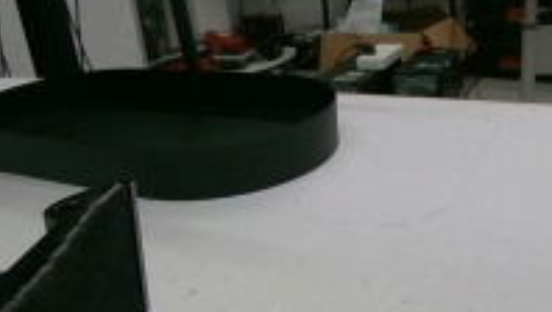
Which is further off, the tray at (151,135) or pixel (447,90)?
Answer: Pixel (447,90) is the more distant one.
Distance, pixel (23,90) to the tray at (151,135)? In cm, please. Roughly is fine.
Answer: It comes to 14 centimeters.
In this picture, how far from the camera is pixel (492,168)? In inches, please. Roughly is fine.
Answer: Approximately 13 inches.
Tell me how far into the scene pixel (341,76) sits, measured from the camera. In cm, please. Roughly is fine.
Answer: Looks like 174 centimeters.
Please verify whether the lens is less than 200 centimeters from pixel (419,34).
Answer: No.
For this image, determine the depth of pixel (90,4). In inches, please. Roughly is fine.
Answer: Estimated at 103 inches.
